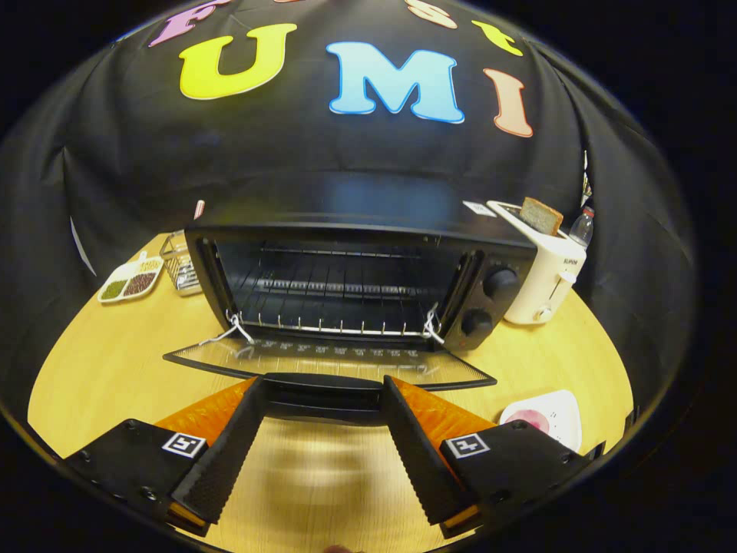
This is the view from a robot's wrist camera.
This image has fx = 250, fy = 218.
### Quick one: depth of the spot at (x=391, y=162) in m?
0.551

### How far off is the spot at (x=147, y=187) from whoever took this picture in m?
0.432

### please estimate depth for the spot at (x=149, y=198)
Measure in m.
0.453

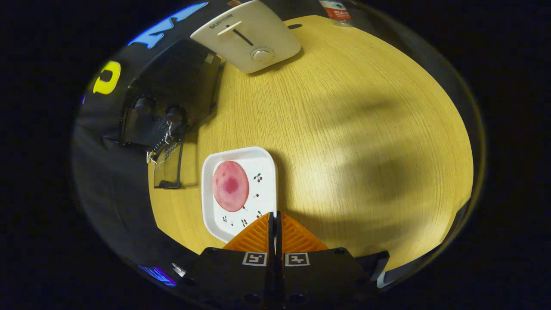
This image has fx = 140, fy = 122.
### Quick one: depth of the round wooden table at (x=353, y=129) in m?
0.131

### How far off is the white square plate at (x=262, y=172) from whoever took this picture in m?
0.167

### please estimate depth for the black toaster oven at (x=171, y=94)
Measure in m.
0.173

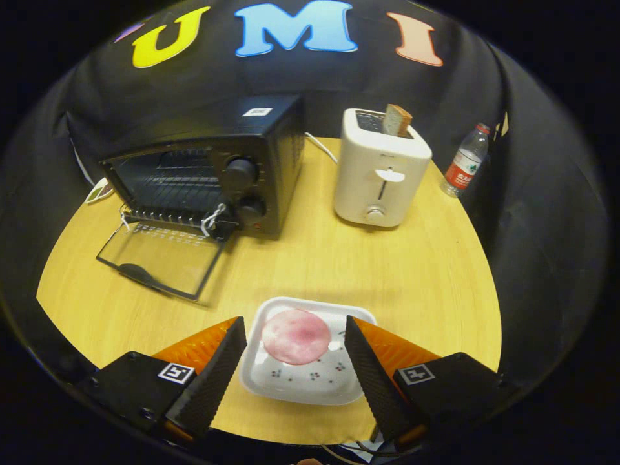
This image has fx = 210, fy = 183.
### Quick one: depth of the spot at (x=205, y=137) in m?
0.182

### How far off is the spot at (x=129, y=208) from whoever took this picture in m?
0.287

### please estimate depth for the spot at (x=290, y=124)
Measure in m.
0.259

